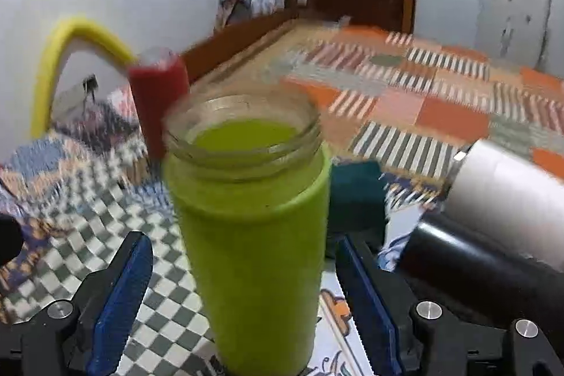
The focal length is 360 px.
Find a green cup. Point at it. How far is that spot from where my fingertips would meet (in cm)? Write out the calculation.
Where the fingertips would meet: at (244, 251), depth ≈ 12.9 cm
Green cup: at (247, 167), depth ≈ 10.3 cm
Ahead = object depth − fingertip depth = 10.3 − 12.9 = -2.6 cm
Right of the fingertips ≈ 0.0 cm
Down from the fingertips ≈ -3.2 cm
Distance = √(ahead² + right² + down²) = √((-2.6)² + 0.0² + (-3.2)²) = 4.1 cm
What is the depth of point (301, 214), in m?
0.112
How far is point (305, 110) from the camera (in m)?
0.115
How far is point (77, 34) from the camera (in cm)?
120.4
